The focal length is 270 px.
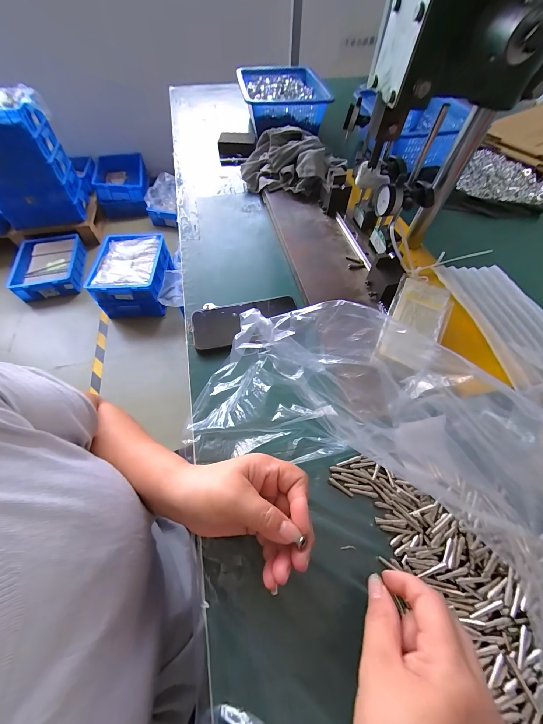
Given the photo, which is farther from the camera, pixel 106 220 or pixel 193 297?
pixel 106 220

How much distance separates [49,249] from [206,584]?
2137mm

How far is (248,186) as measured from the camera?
620mm

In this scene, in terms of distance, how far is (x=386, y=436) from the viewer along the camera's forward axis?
305 mm

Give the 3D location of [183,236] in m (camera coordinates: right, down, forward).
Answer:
(-0.175, -0.248, 0.528)

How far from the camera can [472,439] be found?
30.1 centimetres

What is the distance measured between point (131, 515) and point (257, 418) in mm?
138

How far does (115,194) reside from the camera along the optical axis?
6.375ft

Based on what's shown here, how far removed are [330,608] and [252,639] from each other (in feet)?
0.224

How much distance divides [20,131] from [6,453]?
225.6 cm

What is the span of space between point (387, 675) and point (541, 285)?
0.680m

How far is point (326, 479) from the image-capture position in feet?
0.958

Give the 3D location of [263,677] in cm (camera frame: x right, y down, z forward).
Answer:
(-0.6, 24.1, 20.3)

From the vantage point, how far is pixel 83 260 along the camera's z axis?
5.585 feet

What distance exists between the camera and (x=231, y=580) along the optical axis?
242 millimetres

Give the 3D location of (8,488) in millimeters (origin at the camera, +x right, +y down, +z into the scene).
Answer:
(-161, 78, 163)

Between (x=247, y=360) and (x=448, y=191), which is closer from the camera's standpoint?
(x=247, y=360)

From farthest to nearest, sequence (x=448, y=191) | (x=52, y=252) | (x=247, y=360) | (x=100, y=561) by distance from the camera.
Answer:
1. (x=52, y=252)
2. (x=448, y=191)
3. (x=247, y=360)
4. (x=100, y=561)

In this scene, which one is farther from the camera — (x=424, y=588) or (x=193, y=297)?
(x=193, y=297)

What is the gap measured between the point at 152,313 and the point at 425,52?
1.394 metres

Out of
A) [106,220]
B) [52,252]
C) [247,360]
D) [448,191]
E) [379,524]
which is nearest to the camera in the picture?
[379,524]

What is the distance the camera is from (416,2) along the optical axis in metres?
0.230

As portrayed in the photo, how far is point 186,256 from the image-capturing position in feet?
1.639
